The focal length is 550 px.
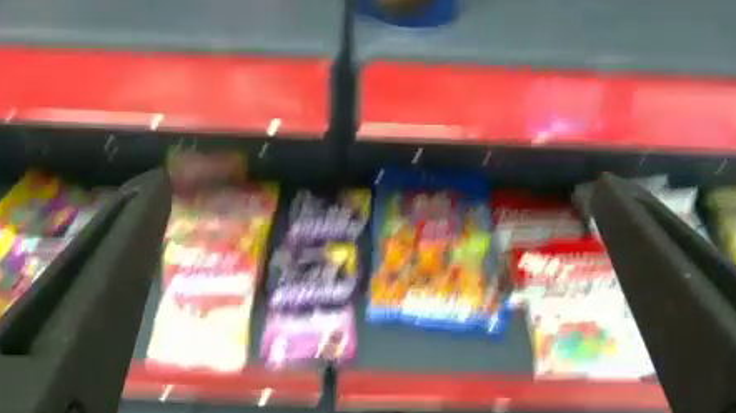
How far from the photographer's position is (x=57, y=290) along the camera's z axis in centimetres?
8.6

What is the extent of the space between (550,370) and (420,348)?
149mm

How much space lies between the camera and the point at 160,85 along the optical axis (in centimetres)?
29.7

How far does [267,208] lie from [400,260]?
0.195 m

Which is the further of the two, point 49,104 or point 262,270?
point 262,270

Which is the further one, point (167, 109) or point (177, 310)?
point (177, 310)

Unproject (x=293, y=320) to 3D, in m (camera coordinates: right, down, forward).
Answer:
(-0.086, 0.133, 0.626)

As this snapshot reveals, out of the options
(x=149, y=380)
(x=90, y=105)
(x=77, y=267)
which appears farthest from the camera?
(x=149, y=380)

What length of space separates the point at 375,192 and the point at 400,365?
0.235 m

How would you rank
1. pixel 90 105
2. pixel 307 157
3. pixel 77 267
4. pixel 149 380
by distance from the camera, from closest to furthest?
pixel 77 267
pixel 90 105
pixel 149 380
pixel 307 157

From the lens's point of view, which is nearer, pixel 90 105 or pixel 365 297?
pixel 90 105

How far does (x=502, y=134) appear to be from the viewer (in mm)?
312

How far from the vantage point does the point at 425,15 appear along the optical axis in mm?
309

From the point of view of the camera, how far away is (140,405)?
0.935 metres

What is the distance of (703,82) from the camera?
304mm

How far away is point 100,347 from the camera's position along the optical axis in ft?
0.280

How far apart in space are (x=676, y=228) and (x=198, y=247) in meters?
0.611

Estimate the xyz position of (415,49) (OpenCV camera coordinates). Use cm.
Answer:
(2.6, -8.6, 30.1)

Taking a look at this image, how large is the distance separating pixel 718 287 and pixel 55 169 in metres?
0.839

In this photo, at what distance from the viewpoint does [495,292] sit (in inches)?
25.98

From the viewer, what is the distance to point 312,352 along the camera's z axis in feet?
1.984

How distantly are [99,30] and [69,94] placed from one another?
1.56 inches

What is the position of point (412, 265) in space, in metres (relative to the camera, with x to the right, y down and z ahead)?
(0.054, 0.073, 0.667)
